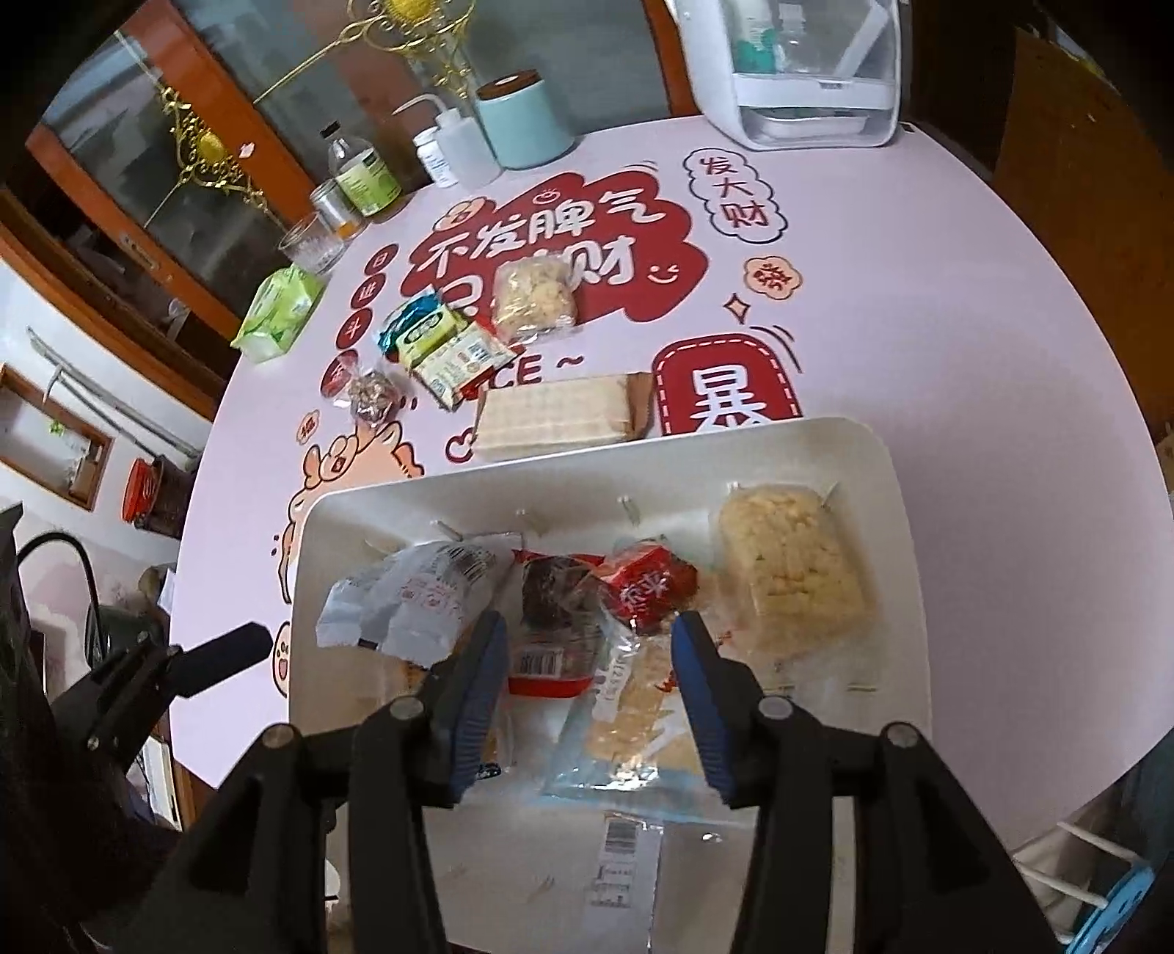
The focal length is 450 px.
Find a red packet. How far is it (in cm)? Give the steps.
Position in the image: (645, 588)
Edges: (610, 613), (673, 554)
Size in pixels = sqrt((673 - 610)^2 + (613 - 554)^2) = 86 px
Actual size ≈ 4.0 cm
Depth = focal length * actual size / size in pixels = 450 * 4.0 / 86 = 20.9 cm
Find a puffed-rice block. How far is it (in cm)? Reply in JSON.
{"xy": [792, 572], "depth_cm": 18.5}
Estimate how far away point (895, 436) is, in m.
0.24
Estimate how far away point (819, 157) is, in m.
0.36
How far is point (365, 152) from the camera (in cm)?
43.7
